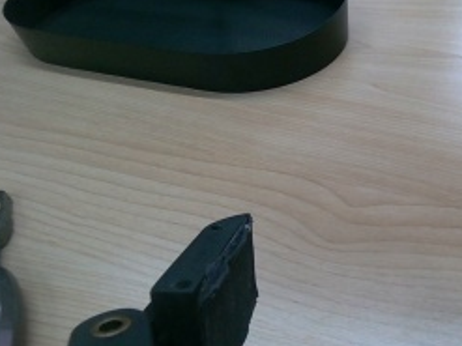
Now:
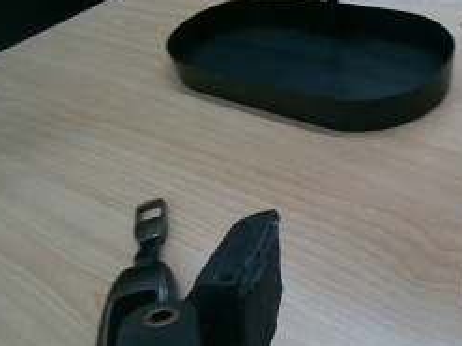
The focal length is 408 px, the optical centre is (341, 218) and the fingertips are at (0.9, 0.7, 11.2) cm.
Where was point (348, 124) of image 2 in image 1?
[237, 84]
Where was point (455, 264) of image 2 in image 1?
[368, 220]
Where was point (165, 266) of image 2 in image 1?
[2, 271]
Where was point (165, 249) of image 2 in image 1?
[8, 251]
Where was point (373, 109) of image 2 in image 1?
[265, 64]
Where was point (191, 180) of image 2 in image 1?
[45, 165]
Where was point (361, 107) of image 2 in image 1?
[249, 61]
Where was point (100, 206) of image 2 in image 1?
out of view
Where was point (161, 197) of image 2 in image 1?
[2, 189]
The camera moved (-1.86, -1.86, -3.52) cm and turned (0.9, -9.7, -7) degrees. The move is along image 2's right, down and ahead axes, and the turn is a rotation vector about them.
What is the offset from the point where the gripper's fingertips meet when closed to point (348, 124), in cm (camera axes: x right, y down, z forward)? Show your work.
In image 1: (237, 84)
Lens distortion: small
Corrected for the turn = (237, 84) rotated by (-0.9, 9.7, 7) degrees = (324, 87)
Parallax in y = 87 − 124 = -37 px
Pixels from centre = 87 − 218 = -131 px
Depth = (focal length × move down − pixels from centre × move ahead) / parallax = (408 × (-1.86) − (-131) × (-3.52)) / (-37) = (-758.88 − 461.12) / (-37) = -1220 / (-37) = 33.0 cm
Right of the camera = (x − centre x) × depth / focal length = (348 − 341) × 33.0 / 408 = 0.6 cm
Down from the camera = (y − centre y) × depth / focal length = (124 − 218) × 33.0 / 408 = -7.6 cm
Offset = (right, down, depth) − fingertips = (0.6, -7.6, 33.0) − (0.9, 0.7, 11.2) = (-0.3, -8.3, 21.8) cm
Would the fingertips close on that exact spot? no
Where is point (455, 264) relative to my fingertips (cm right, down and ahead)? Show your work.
In image 1: (368, 220)
Lens distortion: small
Corrected for the turn = (368, 220) rotated by (-0.9, 9.7, 7) degrees = (438, 234)
Parallax in y = 234 − 264 = -30 px
Pixels from centre = 234 − 218 = 16 px
Depth = (focal length × move down − pixels from centre × move ahead) / parallax = (408 × (-1.86) − 16 × (-3.52)) / (-30) = (-758.88 − (-56.32)) / (-30) = -702.56 / (-30) = 23.4 cm
Right of the camera = (x − centre x) × depth / focal length = (455 − 341) × 23.4 / 408 = 6.5 cm
Down from the camera = (y − centre y) × depth / focal length = (264 − 218) × 23.4 / 408 = 2.6 cm
Offset = (right, down, depth) − fingertips = (6.5, 2.6, 23.4) − (0.9, 0.7, 11.2) = (5.6, 1.9, 12.2) cm
Would the fingertips close on that exact spot? no
